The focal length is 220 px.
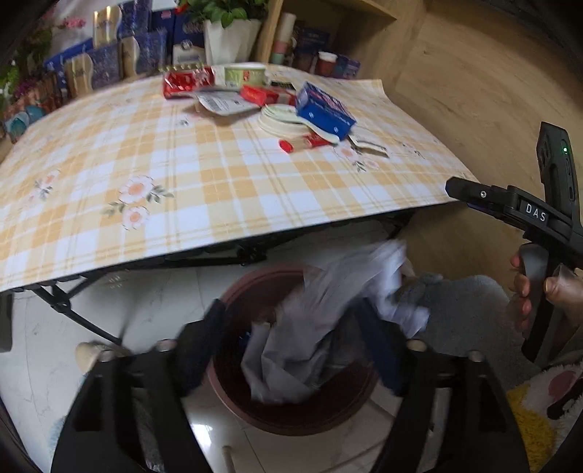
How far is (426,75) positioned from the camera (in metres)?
0.53

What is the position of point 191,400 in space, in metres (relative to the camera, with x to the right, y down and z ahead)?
(-0.256, 0.410, 0.432)

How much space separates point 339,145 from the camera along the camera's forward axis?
30.2 centimetres

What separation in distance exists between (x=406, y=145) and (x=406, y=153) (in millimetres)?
44

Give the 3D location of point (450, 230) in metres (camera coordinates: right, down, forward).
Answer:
(0.565, -0.042, 0.642)

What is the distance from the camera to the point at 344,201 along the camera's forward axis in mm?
229

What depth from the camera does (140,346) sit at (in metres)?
0.48

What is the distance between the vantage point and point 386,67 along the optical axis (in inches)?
23.33

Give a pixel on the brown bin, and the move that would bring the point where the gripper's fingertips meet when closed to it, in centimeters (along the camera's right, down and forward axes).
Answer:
(292,426), offset (0.3, 20.5, 8.8)

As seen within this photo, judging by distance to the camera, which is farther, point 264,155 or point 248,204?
point 264,155

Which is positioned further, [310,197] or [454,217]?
[454,217]

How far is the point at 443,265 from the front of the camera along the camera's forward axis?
69.0 cm

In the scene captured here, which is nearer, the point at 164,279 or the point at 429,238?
the point at 164,279

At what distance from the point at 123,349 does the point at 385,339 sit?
2.282 feet

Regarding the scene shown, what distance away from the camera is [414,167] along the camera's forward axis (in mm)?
337

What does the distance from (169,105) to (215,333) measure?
379 mm

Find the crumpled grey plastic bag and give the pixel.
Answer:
(310, 328)

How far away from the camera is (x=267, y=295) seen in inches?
15.15

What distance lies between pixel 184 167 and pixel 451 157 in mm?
640
